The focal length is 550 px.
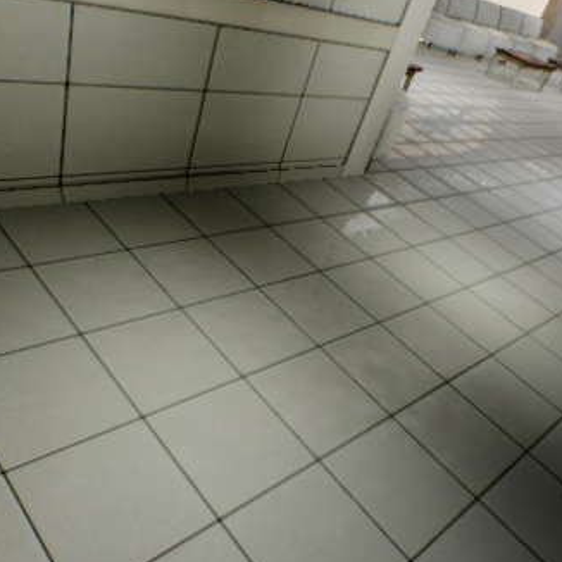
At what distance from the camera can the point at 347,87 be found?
4.09 metres

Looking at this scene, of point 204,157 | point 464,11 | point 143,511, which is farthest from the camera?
point 464,11

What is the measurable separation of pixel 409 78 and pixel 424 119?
55cm

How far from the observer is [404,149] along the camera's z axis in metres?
5.85

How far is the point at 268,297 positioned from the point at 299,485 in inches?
45.6

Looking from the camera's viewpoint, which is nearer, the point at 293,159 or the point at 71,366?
the point at 71,366

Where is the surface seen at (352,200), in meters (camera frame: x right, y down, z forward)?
(0.56, -0.61, 4.35)

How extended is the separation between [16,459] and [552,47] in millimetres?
17326

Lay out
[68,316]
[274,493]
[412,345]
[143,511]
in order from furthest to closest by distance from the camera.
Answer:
1. [412,345]
2. [68,316]
3. [274,493]
4. [143,511]

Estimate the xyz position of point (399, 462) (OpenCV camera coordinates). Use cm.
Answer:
(50, 78, 227)

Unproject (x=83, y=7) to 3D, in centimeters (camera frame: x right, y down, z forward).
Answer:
(-88, -121, 260)

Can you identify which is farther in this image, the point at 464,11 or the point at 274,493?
the point at 464,11

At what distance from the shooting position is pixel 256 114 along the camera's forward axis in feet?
12.0

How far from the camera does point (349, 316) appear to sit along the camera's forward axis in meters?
3.05

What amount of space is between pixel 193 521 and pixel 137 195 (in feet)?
7.05

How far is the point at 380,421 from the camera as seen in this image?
2442 millimetres

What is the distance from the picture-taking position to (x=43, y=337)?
2.26 meters

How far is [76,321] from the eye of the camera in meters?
2.39

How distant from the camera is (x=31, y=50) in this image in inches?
101

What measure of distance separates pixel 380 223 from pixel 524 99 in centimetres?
844

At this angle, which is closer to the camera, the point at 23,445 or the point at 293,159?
the point at 23,445

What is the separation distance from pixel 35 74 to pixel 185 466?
191cm

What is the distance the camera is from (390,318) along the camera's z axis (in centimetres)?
316
